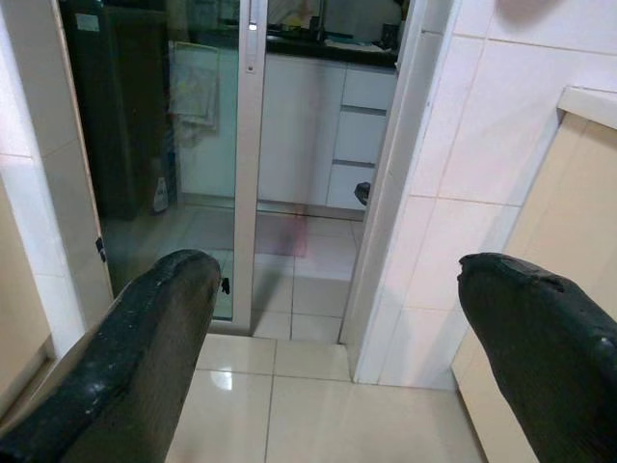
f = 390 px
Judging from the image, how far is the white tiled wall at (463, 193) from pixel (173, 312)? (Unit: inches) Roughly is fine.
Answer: 28 in
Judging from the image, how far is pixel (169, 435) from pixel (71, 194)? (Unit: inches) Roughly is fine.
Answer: 34 in
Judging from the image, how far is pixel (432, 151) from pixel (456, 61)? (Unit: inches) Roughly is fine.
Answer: 6 in
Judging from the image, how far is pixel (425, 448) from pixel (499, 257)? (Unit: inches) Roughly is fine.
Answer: 36 in
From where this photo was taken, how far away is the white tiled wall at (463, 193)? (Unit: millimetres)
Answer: 713 mm
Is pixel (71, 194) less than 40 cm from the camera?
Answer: no
